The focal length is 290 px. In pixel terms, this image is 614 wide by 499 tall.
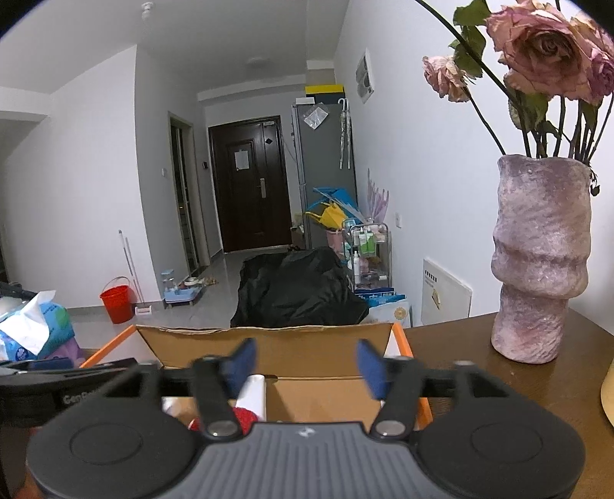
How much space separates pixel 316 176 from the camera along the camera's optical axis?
2.677 metres

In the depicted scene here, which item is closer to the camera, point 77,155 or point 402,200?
point 402,200

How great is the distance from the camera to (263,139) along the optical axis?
13.410 feet

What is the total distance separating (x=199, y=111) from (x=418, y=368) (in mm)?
4837

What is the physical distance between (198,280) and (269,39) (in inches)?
112.13

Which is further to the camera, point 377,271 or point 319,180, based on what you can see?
point 319,180

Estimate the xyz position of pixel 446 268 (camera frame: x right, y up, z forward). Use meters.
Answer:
(0.552, 0.034, 1.043)

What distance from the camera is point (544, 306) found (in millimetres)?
238

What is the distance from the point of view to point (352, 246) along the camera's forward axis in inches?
70.35

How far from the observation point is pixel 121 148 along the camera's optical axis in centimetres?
201.7

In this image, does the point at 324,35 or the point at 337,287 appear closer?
the point at 337,287

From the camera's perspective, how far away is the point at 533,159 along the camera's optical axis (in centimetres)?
19.8

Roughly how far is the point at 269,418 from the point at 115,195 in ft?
8.925

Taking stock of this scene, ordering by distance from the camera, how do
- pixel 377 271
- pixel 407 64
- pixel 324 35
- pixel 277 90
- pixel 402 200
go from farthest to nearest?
pixel 277 90 → pixel 324 35 → pixel 377 271 → pixel 402 200 → pixel 407 64

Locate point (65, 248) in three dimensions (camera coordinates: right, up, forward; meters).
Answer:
(-2.595, 0.300, 2.216)

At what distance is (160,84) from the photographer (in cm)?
236.5

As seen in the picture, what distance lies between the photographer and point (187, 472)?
4.0 cm

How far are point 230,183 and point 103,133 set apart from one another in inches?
96.17

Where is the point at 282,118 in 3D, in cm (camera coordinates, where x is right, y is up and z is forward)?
(-39.7, 248.3, 397.9)

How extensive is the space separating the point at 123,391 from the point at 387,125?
1.784 m

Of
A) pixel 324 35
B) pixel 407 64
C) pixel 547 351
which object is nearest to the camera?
pixel 547 351

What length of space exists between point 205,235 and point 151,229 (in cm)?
139.9

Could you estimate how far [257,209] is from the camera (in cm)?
442.4
